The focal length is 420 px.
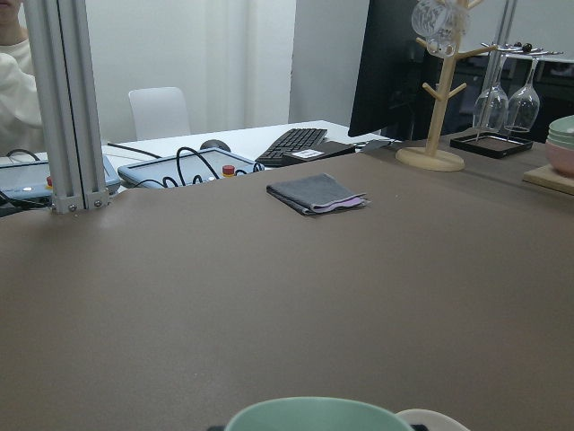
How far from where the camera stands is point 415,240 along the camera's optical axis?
0.562 metres

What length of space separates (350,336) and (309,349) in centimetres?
4.2

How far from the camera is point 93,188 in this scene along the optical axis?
572mm

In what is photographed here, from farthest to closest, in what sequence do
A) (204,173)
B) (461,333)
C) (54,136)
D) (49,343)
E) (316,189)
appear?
1. (204,173)
2. (316,189)
3. (54,136)
4. (461,333)
5. (49,343)

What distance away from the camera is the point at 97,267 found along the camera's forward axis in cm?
45.0

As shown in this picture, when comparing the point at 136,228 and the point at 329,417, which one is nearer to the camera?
the point at 329,417

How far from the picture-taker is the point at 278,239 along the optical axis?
1.767 ft

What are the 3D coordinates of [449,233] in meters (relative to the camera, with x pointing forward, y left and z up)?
(0.587, -0.228, -0.022)

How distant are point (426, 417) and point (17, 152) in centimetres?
118.8

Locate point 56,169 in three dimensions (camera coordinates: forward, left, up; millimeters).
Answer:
(537, 298, 63)

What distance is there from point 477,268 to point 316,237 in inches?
7.89

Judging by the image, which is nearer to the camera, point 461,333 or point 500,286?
point 461,333

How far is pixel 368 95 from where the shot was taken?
0.958m

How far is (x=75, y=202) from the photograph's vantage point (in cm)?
56.3

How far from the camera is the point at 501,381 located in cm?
33.5

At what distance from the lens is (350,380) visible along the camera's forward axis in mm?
325

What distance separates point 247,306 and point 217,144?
0.885 metres

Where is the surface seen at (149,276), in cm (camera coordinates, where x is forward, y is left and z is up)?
(44.1, 14.6, -6.1)

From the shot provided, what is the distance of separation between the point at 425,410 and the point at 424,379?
0.170 feet

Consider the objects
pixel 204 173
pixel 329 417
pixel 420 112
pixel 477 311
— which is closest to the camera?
pixel 329 417

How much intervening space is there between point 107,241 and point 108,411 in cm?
25.8

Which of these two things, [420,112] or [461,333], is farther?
[420,112]

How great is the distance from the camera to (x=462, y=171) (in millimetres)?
874
